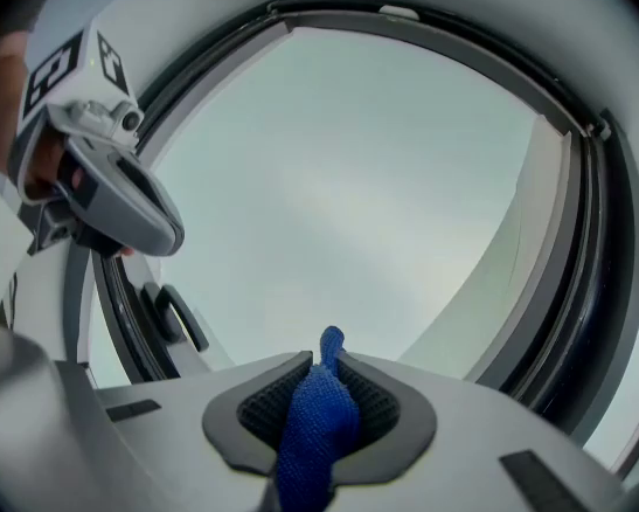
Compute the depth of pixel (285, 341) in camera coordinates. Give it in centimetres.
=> 21.4 cm
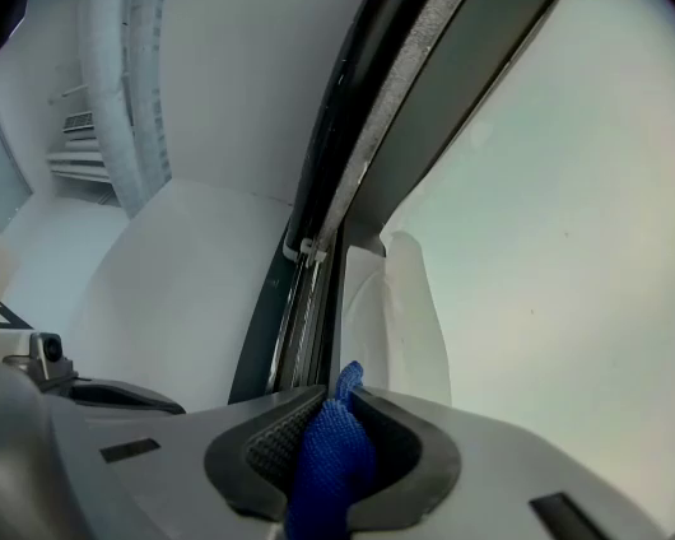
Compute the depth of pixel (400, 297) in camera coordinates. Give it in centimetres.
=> 16.3 cm
